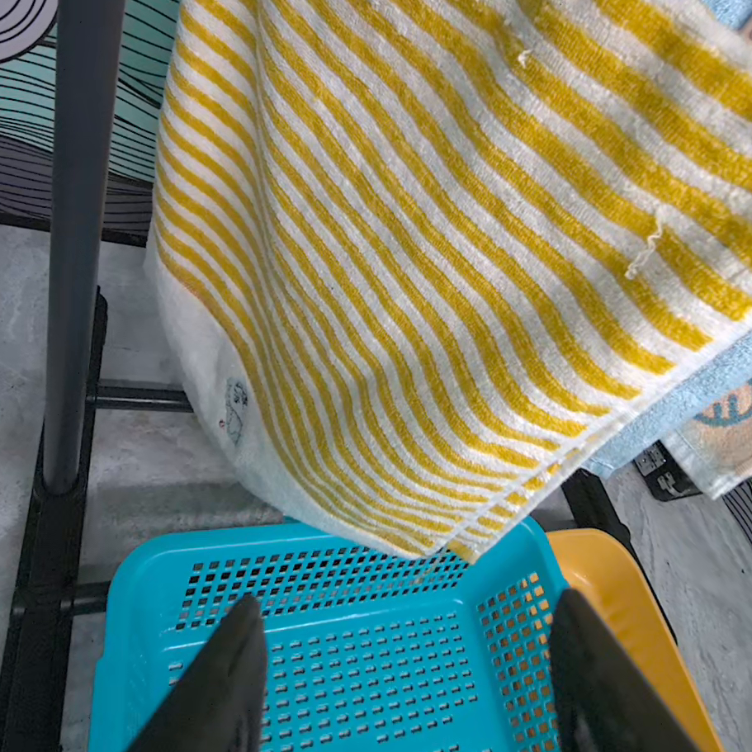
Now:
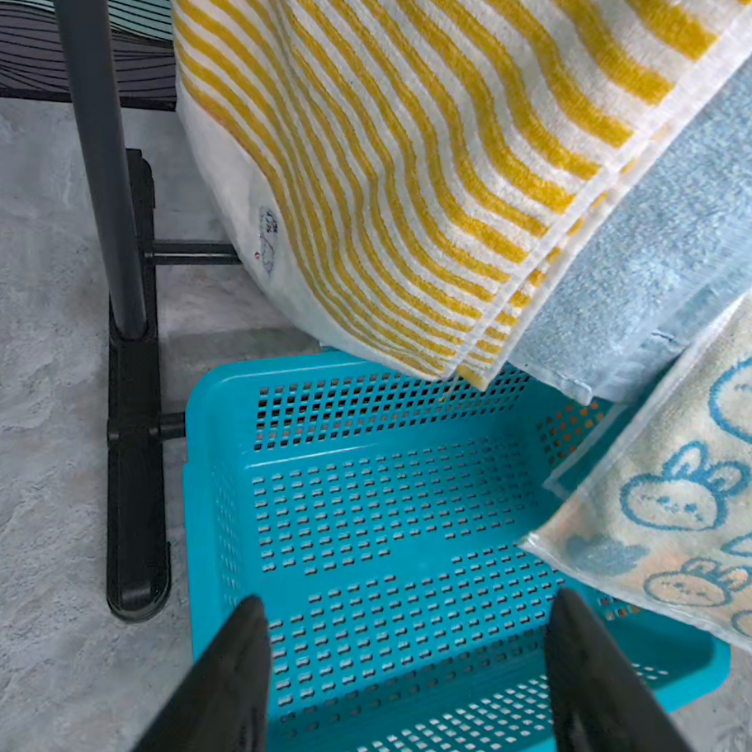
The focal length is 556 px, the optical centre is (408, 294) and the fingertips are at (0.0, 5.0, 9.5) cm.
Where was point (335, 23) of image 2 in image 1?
[321, 234]
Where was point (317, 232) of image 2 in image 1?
[297, 418]
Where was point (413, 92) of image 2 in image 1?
[403, 311]
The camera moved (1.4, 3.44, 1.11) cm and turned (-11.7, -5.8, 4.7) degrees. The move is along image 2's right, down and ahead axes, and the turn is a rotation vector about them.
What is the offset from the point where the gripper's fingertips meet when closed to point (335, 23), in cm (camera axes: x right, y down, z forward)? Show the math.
Same point in image 1: (321, 234)
Lens distortion: small, but non-square pixels can throw off triangulation
Depth ≈ 21.5 cm
Right of the camera ≈ -2.8 cm
Down from the camera ≈ -9.8 cm
From the fingertips = (right, down, depth) − fingertips = (-2.8, -9.8, 21.5) − (0.0, 5.0, 9.5) = (-2.8, -14.8, 12.0) cm
Between the fingers? no
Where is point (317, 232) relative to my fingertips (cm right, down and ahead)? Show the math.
Same point in image 1: (297, 418)
Lens distortion: small, but non-square pixels can throw off triangulation
Depth ≈ 28.4 cm
Right of the camera ≈ -4.7 cm
Down from the camera ≈ -3.0 cm
From the fingertips = (right, down, depth) − fingertips = (-4.7, -3.0, 28.4) − (0.0, 5.0, 9.5) = (-4.7, -8.0, 18.9) cm
Between the fingers? no
